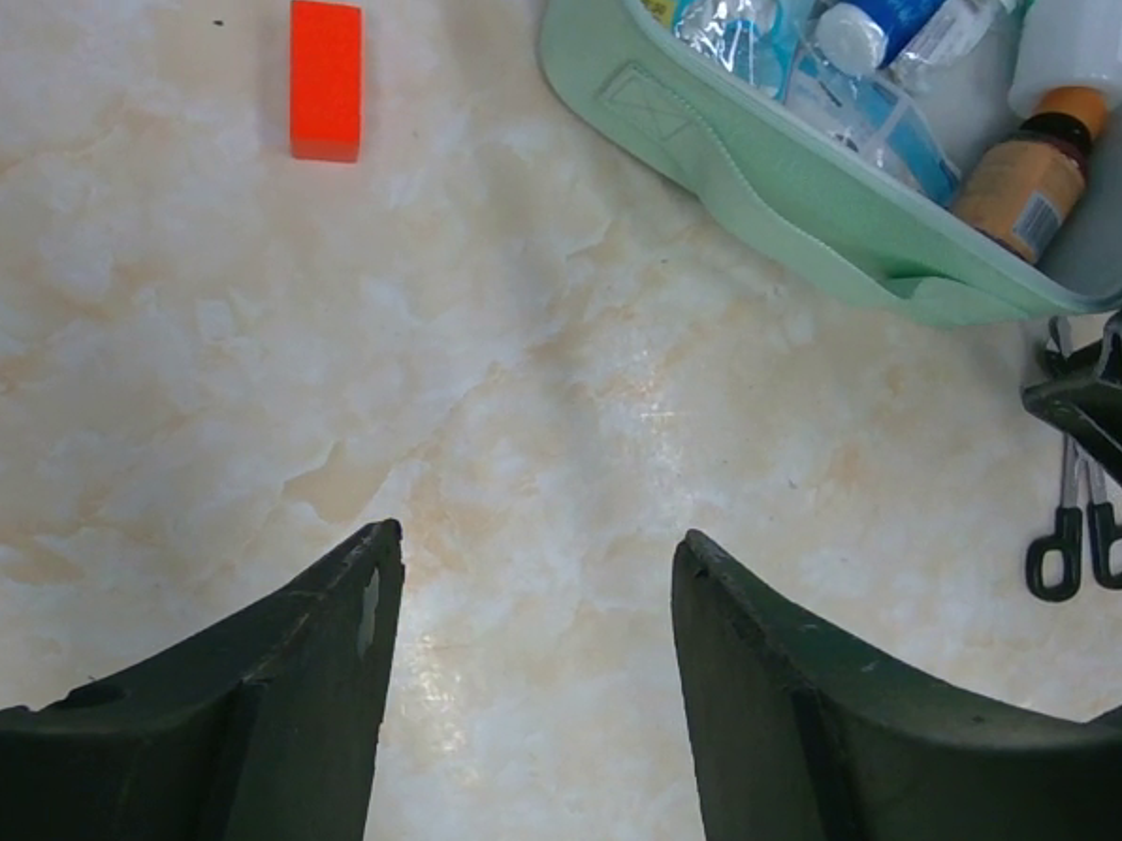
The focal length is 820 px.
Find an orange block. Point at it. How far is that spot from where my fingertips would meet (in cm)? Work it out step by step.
Where the fingertips would meet: at (529, 551), depth ≈ 14.9 cm
Orange block: at (330, 108), depth ≈ 29.5 cm
Ahead = object depth − fingertip depth = 29.5 − 14.9 = 14.6 cm
Right of the fingertips ≈ -7.2 cm
Down from the fingertips ≈ -14.2 cm
Straight-line distance = √(ahead² + right² + down²) = √(14.6² + (-7.2)² + (-14.2)²) = 21.6 cm
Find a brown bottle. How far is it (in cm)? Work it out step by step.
Location: (1023, 190)
Edge pixels: (1005, 139), (1083, 191)
Size in pixels = √((1083 − 1005)² + (191 − 139)²) = 94 px
True size ≈ 3.9 cm
Distance = focal length × true size / size in pixels = 820 × 3.9 / 94 = 34.0 cm
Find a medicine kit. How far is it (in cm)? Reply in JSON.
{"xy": [923, 140], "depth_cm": 35.8}
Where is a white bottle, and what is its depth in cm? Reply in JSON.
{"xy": [1077, 36], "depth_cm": 34.7}
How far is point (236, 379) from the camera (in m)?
0.32
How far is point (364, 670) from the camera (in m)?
0.12
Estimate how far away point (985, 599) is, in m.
0.41
